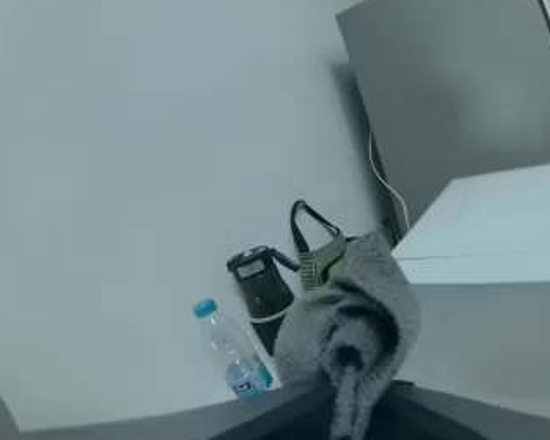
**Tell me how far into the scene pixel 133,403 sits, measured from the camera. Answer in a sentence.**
The range from the camera to pixel 133,403 is 348 mm.

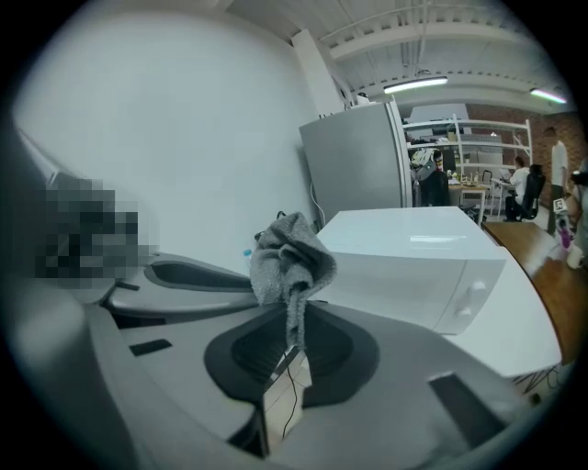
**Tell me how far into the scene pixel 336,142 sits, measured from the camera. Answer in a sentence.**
The range from the camera to pixel 336,142 is 648 mm.

